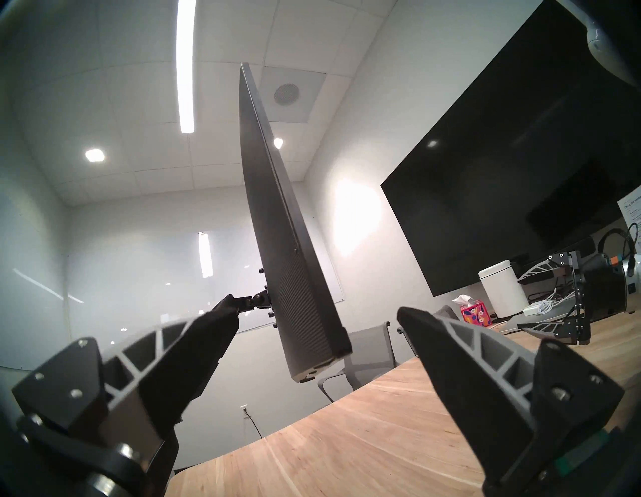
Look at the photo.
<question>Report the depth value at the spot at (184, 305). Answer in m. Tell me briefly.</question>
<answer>Close to 2.40 m.</answer>
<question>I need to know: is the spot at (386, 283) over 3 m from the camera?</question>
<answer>No.</answer>
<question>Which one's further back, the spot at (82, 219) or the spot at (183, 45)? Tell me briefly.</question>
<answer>The spot at (82, 219).</answer>
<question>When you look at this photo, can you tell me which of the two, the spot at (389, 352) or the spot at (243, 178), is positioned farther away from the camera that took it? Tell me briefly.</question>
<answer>Farther: the spot at (243, 178)</answer>
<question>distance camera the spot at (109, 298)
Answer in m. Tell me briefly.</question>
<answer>Looks like 2.14 m.</answer>
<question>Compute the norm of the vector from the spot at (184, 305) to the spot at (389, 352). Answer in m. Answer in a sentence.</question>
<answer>The distance is about 2.04 m.</answer>
